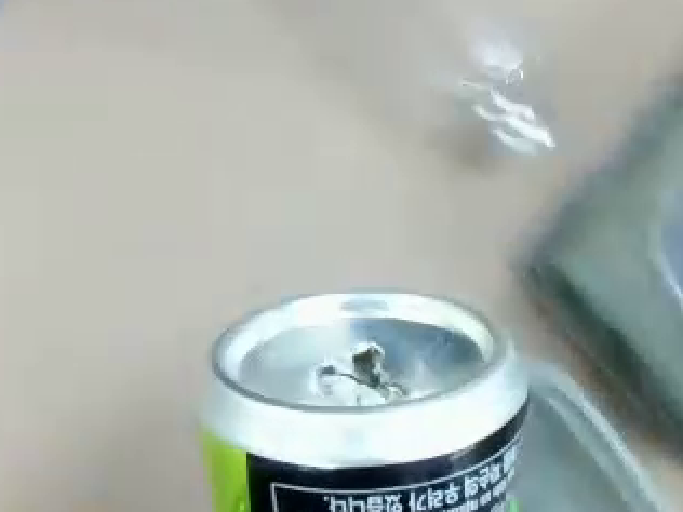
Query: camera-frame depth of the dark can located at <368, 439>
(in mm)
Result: 98mm
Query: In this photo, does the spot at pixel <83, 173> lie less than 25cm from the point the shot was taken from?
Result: No
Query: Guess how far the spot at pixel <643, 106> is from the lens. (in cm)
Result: 50.1cm
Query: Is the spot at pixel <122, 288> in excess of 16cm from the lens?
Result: Yes
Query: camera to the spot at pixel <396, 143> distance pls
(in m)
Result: 0.445m
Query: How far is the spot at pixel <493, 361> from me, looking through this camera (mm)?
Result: 109mm
